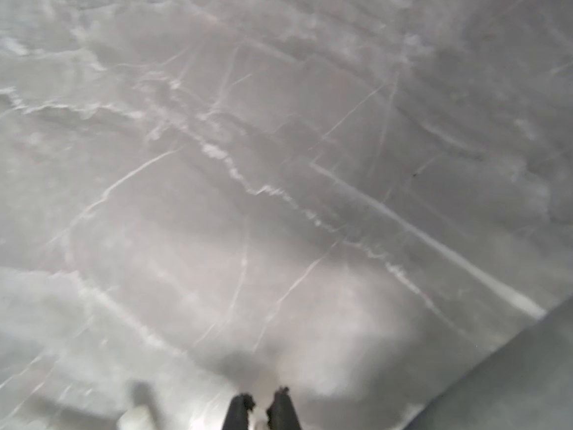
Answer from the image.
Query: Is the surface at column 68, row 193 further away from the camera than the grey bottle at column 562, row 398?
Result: Yes
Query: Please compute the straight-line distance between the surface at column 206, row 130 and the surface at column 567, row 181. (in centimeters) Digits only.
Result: 13.9
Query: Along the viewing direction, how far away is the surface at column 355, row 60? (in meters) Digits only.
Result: 0.139
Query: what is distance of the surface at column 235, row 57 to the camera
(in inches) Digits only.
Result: 5.7
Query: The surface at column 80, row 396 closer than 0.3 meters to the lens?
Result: Yes
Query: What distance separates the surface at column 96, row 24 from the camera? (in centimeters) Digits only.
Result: 15.1
